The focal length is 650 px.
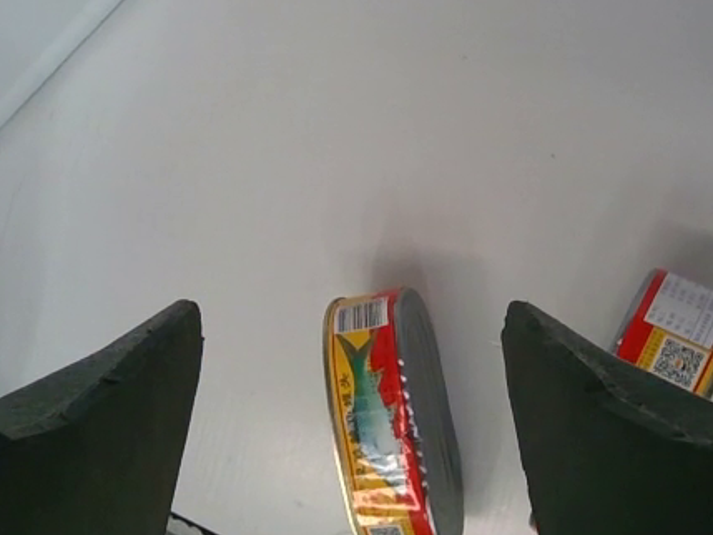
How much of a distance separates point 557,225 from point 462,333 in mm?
84

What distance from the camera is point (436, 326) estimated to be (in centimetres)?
39.6

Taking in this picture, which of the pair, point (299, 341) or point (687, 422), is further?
point (299, 341)

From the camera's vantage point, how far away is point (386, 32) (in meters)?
0.418

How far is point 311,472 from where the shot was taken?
1.390ft

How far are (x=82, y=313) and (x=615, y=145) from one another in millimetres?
404

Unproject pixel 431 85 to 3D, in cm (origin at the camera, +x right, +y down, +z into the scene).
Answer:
(4.7, -11.5, 40.4)

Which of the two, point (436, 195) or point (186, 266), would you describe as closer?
point (436, 195)

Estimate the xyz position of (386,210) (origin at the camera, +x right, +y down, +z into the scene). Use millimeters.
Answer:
(19, -37, 412)

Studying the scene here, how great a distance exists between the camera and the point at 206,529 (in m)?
0.455

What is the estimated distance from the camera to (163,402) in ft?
0.398

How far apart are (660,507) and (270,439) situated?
0.387 meters

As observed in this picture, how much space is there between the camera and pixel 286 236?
0.440 meters

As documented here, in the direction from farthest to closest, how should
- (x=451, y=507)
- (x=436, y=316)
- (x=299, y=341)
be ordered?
(x=299, y=341)
(x=436, y=316)
(x=451, y=507)

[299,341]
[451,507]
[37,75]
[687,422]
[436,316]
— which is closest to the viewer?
[687,422]

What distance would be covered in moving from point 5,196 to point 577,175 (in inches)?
18.26

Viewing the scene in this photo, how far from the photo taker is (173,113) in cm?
48.4

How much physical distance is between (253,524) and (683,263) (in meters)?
0.313

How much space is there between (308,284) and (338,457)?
0.420 ft

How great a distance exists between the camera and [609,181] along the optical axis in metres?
0.359

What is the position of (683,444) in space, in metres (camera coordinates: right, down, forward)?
(0.035, 0.019, 0.071)

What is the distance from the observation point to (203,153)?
47.1cm

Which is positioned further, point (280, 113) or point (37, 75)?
point (37, 75)
